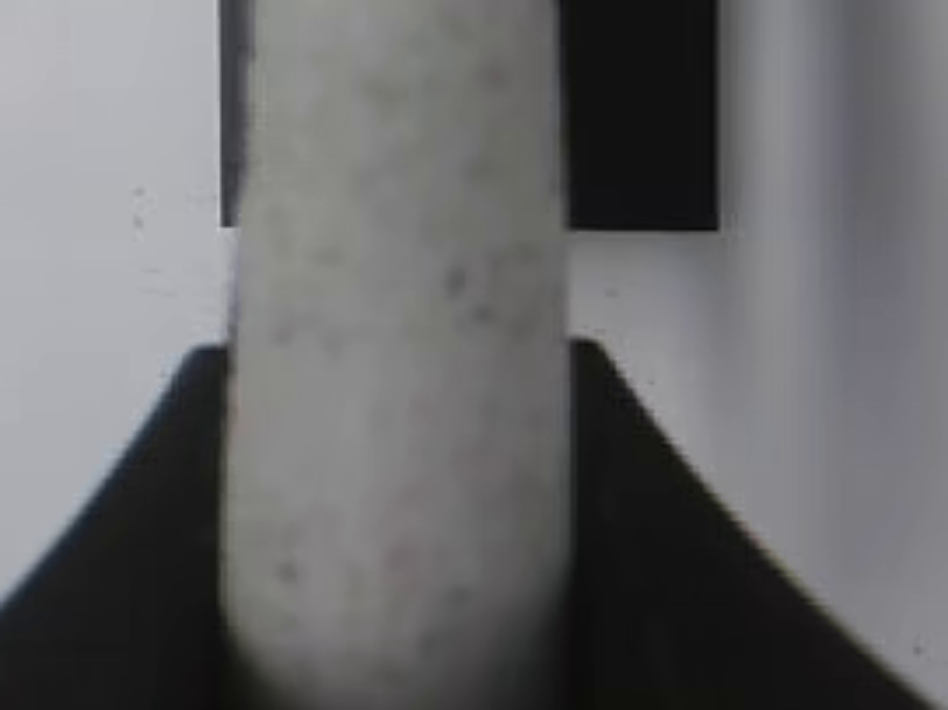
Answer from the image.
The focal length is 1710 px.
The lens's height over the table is 10.8 inches.
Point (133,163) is 0.0 inches above the table.
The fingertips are 6.1 inches off the table.
